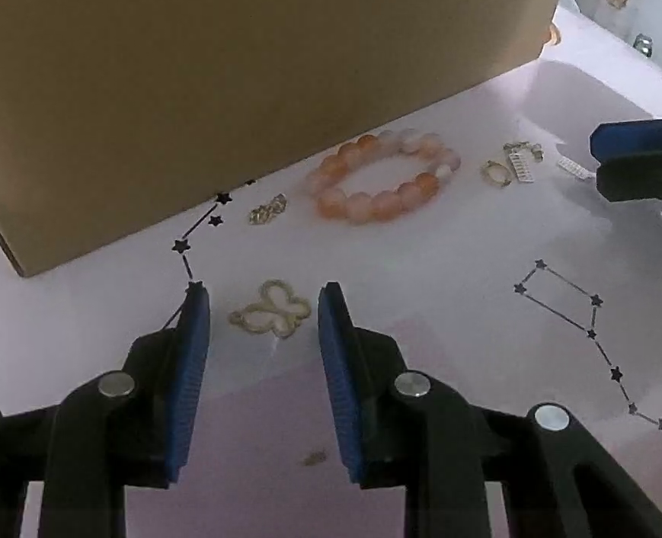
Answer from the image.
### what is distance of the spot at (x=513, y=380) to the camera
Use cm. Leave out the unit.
13.5

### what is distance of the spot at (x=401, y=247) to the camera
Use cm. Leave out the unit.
16.0

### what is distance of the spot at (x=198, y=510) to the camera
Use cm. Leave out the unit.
10.3

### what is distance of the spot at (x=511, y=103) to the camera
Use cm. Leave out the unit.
22.7

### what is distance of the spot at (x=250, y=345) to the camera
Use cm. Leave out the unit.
13.3

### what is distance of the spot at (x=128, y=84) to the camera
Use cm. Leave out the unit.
10.6

